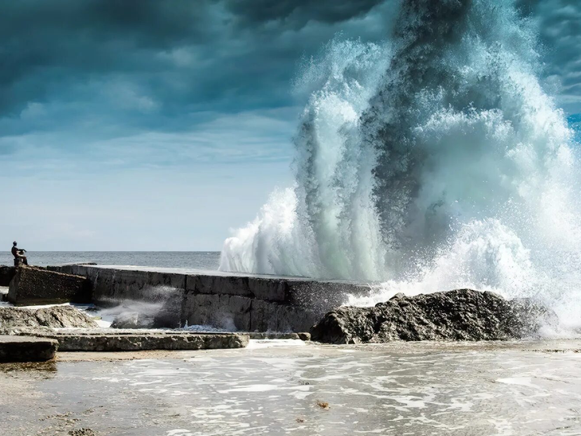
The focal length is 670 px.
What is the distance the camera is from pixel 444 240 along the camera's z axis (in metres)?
12.3

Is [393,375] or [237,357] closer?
[393,375]

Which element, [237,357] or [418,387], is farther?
[237,357]

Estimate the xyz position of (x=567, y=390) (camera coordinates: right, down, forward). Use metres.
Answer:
(1.74, 1.08, 4.16)

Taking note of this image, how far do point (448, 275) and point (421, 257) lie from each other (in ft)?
9.99

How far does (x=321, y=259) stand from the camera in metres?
15.8

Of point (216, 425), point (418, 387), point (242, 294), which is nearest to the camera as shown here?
point (216, 425)

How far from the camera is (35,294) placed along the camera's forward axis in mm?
15436

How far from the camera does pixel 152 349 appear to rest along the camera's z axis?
596cm

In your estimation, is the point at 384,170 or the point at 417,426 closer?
the point at 417,426

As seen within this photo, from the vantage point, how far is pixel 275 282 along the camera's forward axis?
29.4 feet

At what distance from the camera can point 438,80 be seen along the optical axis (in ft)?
45.4

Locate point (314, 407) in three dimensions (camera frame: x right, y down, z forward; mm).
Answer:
(132, 1042, 3649)

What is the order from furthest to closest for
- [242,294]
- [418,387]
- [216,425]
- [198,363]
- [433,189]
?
[433,189] → [242,294] → [198,363] → [418,387] → [216,425]

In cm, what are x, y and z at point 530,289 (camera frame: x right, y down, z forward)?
(331, 99, 914)

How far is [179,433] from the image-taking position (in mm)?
3076

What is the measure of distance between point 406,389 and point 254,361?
1.55 meters

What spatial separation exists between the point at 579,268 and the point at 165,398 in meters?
28.8

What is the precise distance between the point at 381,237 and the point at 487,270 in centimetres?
424

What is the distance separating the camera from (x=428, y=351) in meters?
6.08

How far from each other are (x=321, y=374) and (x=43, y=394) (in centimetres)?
186

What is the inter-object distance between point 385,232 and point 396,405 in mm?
10073

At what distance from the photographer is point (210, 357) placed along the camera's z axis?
5581 millimetres
